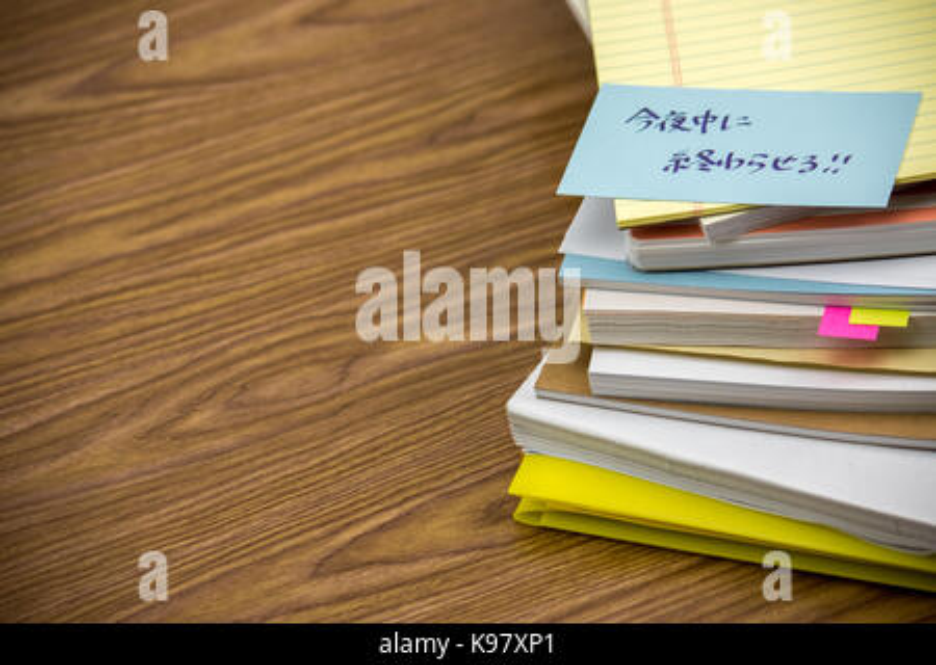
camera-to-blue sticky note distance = 23.1 inches
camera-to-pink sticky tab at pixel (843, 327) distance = 22.3 inches
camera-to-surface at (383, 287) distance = 28.1 inches
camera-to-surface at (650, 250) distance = 22.7 inches
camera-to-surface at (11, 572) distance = 24.7 inches
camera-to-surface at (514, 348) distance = 26.5 inches
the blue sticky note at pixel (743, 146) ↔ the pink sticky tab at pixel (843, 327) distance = 3.2 inches
